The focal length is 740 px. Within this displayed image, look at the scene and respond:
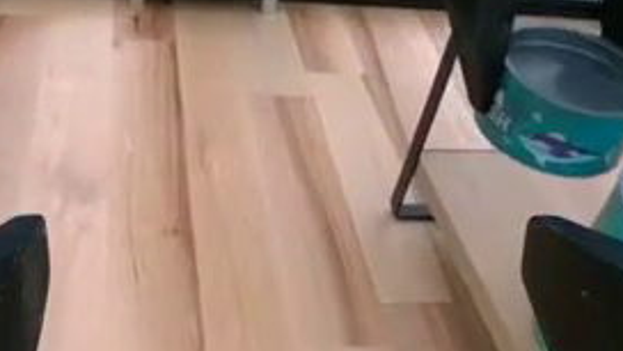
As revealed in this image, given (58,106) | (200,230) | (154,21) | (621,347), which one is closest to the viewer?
(621,347)

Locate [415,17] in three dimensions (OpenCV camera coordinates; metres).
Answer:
(0.087, -0.135, 0.635)

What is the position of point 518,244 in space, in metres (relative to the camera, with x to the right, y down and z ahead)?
(0.100, 0.033, 0.381)

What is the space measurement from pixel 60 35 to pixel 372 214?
0.26 meters

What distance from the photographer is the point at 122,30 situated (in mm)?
534

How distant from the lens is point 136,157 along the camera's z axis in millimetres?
436

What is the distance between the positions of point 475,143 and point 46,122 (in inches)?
11.03

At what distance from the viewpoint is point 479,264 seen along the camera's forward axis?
36.5cm

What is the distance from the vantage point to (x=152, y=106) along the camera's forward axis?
0.47 m

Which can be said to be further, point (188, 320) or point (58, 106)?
point (58, 106)

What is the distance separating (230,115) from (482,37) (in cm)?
22.5

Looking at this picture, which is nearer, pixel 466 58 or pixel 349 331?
pixel 466 58

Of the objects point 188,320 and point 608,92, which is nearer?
point 608,92

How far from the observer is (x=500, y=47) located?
0.30 meters

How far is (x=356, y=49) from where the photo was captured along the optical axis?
0.58 meters

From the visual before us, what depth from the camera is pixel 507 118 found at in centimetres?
31.1

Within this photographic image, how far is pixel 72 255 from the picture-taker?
0.37 m

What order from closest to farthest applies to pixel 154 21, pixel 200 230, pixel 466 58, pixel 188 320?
1. pixel 466 58
2. pixel 188 320
3. pixel 200 230
4. pixel 154 21

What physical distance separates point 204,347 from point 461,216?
0.14m

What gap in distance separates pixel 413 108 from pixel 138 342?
269 millimetres

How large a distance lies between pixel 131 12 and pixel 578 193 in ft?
1.12

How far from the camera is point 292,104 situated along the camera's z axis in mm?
507

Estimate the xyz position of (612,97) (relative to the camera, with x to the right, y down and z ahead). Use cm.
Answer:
(12.3, -3.3, 31.8)
